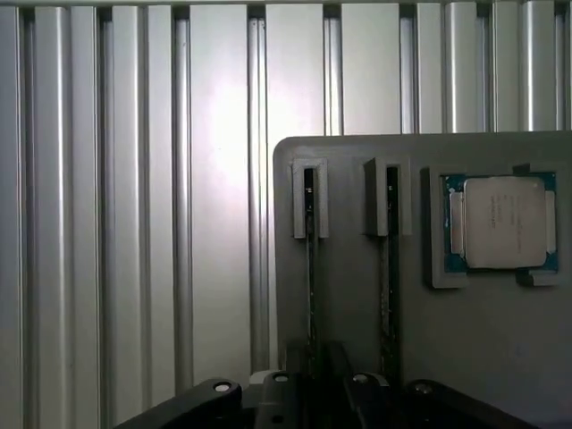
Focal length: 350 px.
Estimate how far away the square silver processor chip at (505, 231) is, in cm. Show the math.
Real size ≈ 4.3 cm
Edge pixels: (505, 176), (505, 268)
Apparent size = 268 - 176 = 92 px
Depth = focal length · real size / apparent size = 350 · 4.3 / 92 = 16.4 cm
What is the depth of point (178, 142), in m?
0.18
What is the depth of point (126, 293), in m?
0.18
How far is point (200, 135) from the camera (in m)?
0.18
